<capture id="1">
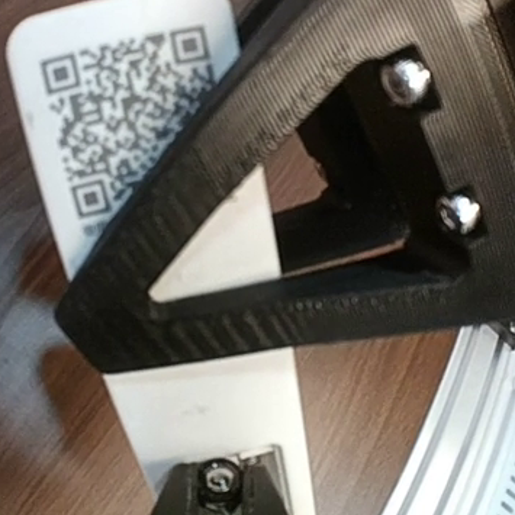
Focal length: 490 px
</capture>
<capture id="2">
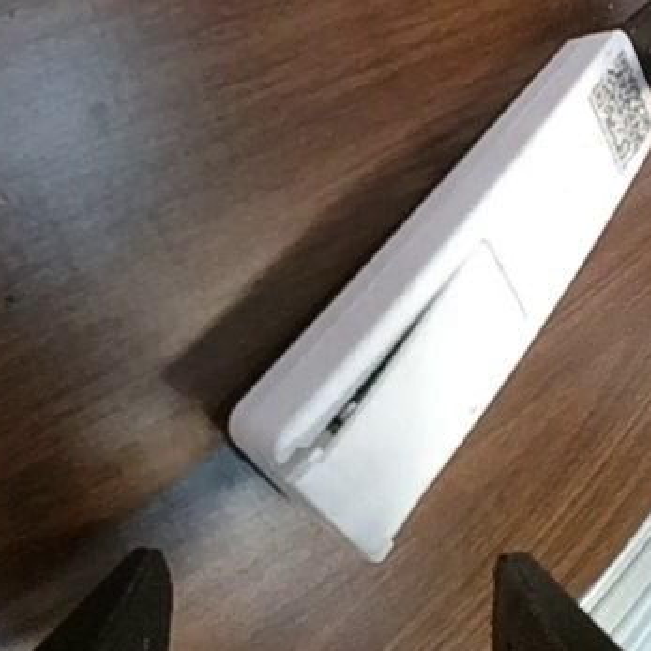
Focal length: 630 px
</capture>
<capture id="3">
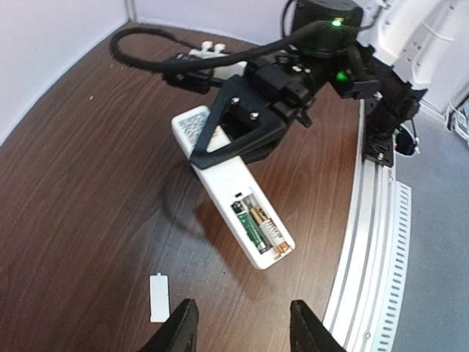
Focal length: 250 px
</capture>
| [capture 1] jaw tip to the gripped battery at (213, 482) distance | 0.6 cm |
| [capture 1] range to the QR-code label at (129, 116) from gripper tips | 7.5 cm |
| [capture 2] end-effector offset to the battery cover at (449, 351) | 2.3 cm to the right, 2.1 cm up, 3.9 cm forward |
